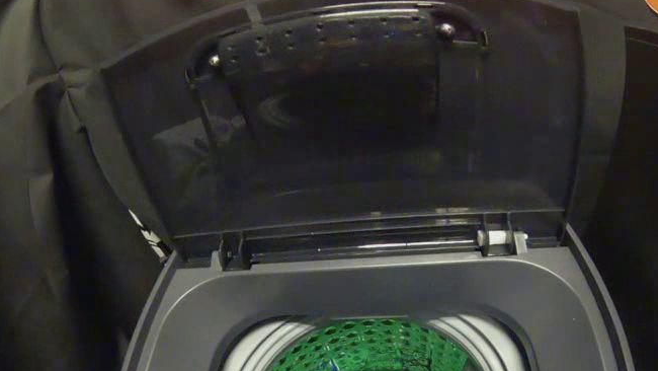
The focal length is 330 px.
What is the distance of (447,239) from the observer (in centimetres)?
19.0

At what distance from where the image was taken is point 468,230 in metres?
0.19

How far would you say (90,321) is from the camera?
33.4 cm

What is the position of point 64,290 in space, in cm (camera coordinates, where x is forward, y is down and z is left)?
(30.7, 12.2, 34.6)

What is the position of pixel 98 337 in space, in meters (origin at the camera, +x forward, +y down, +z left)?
(0.338, 0.213, 0.334)

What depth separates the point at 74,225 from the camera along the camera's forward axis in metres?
0.35

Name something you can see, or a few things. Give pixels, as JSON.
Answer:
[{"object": "drum", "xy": [348, 355]}, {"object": "washer", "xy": [176, 314]}, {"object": "lid", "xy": [348, 122]}]

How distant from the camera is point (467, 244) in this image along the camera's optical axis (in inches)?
7.43

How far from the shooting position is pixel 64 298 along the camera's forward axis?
0.30 meters

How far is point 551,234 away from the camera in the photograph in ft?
0.61

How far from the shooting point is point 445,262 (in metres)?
0.18
